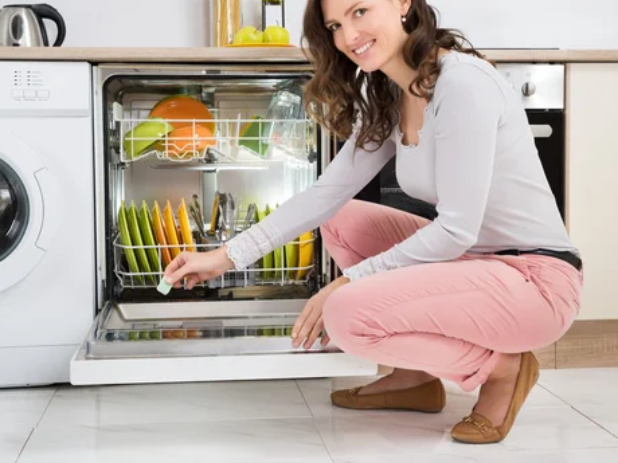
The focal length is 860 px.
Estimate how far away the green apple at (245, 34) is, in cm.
253.1
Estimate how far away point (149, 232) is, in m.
2.398
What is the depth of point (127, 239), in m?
2.385
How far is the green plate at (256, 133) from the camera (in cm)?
261.7
